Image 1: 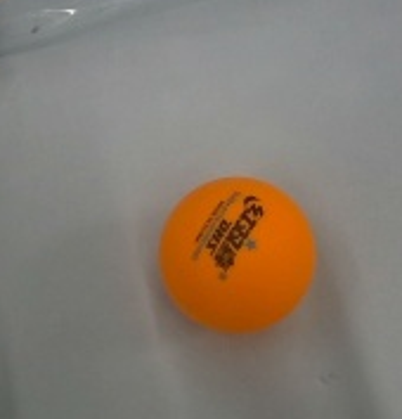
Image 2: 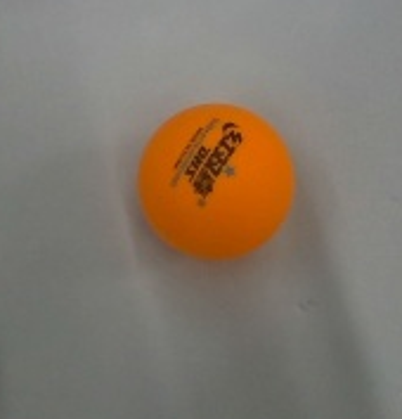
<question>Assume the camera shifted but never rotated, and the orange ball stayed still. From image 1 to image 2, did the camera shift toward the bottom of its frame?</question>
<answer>yes</answer>
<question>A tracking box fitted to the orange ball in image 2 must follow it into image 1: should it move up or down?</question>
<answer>down</answer>
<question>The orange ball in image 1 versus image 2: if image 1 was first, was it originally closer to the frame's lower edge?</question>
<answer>yes</answer>
